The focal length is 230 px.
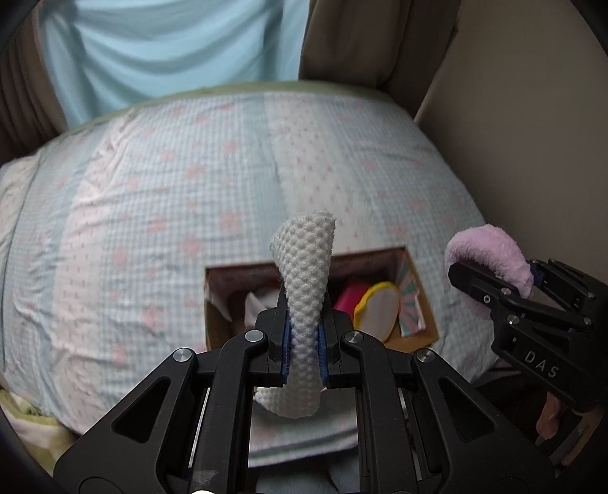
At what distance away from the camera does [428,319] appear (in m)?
0.30

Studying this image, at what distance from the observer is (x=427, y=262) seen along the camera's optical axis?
0.46 metres

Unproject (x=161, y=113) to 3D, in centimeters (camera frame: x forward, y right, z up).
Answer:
(58.5, -46.2, 38.6)

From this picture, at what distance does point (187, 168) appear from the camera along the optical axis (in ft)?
1.63

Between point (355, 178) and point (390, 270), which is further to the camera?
point (355, 178)

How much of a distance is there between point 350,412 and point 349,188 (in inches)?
18.18

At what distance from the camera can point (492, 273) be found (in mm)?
100

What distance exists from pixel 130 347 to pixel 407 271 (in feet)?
1.65

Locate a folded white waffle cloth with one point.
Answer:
[306, 281]

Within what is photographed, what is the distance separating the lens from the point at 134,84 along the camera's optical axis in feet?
2.29

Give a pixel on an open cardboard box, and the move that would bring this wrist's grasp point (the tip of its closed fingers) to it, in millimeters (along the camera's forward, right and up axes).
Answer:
(427, 319), offset (175, 189, -98)

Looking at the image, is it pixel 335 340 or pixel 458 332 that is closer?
pixel 335 340

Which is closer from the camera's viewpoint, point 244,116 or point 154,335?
point 154,335

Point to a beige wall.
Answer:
(532, 133)

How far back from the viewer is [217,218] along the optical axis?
45.0cm

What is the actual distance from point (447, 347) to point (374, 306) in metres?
0.22

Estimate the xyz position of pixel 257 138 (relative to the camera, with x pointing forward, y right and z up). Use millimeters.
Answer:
(575, -123, 247)

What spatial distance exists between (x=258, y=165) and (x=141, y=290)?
0.38m

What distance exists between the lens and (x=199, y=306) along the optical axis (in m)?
0.36

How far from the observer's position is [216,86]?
697 mm
